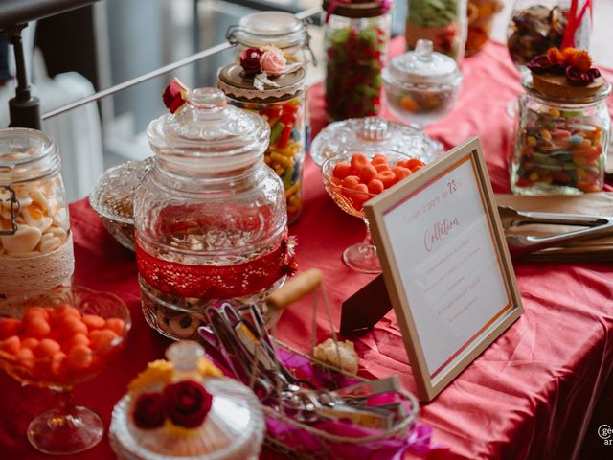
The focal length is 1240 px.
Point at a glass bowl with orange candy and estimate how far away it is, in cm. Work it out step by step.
Location: (361, 188)
Edge pixels: (352, 268), (371, 150)
Apparent size = √((371 - 352)² + (268 - 150)²) = 120 px
Real size ≈ 14.0 cm
Depth = focal length × real size / apparent size = 1240 × 14.0 / 120 = 144.7 cm
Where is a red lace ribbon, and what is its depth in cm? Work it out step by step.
Location: (216, 273)
Edge pixels: (144, 277), (295, 269)
Apparent size = √((295 - 144)² + (277 - 269)²) = 151 px
Real size ≈ 15.9 cm
Depth = focal length × real size / apparent size = 1240 × 15.9 / 151 = 130.6 cm
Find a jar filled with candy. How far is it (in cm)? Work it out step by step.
Location: (207, 213)
Edge pixels: (195, 335), (215, 88)
Apparent size = √((215 - 195)² + (335 - 88)²) = 248 px
Real size ≈ 26.1 cm
Depth = focal length × real size / apparent size = 1240 × 26.1 / 248 = 130.5 cm
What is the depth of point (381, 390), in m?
1.179
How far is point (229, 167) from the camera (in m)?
1.270
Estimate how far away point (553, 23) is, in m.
1.888
